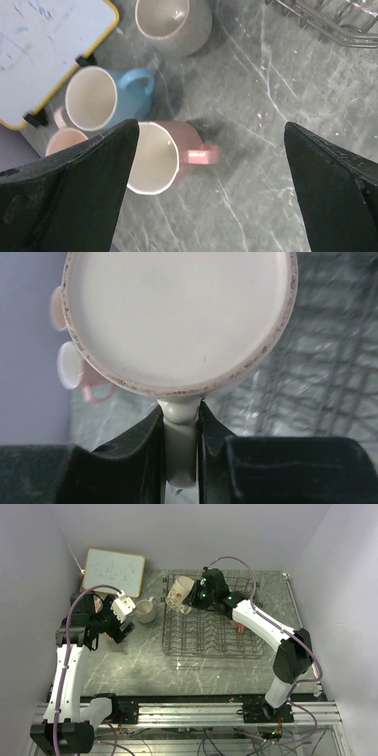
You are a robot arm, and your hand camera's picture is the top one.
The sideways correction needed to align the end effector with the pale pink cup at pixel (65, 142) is 8.5 inches to the left.
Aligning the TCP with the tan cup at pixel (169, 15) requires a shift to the left.
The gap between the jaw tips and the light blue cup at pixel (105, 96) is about 11.8 inches.
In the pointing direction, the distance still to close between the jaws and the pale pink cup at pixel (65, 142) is 4.3 inches.
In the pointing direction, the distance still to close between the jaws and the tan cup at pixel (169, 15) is 10.4 inches.
